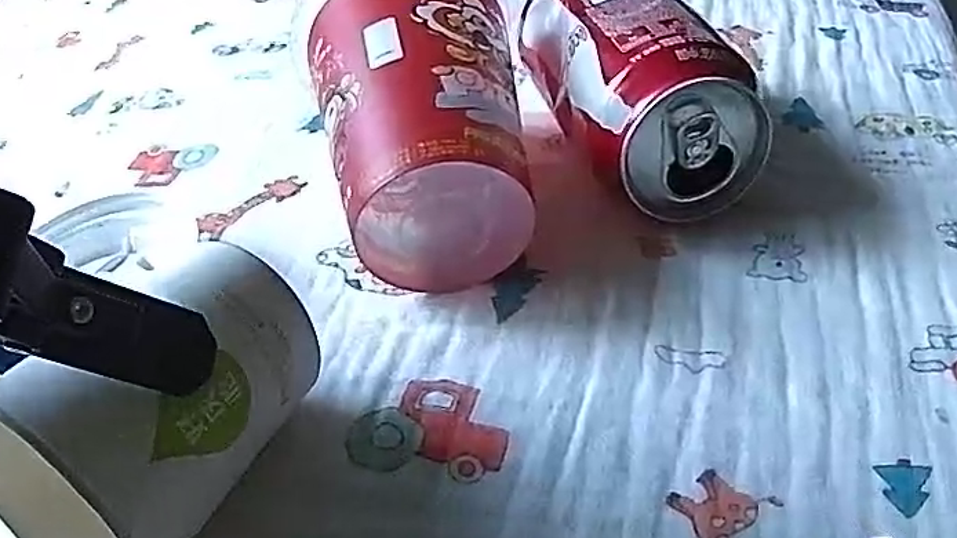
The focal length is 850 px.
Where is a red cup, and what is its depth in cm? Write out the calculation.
Position in the image: (407, 47)
Edges: (326, 126), (514, 97)
Apparent size = sqrt((514 - 326)^2 + (126 - 97)^2) = 190 px
True size: about 6.1 cm
Depth = focal length * true size / apparent size = 850 * 6.1 / 190 = 27.3 cm
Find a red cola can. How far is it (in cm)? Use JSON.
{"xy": [644, 84], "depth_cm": 25.6}
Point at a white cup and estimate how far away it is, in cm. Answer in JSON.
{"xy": [101, 471], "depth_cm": 15.4}
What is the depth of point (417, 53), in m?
0.26
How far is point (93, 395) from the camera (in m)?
0.16
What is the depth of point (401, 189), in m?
0.24
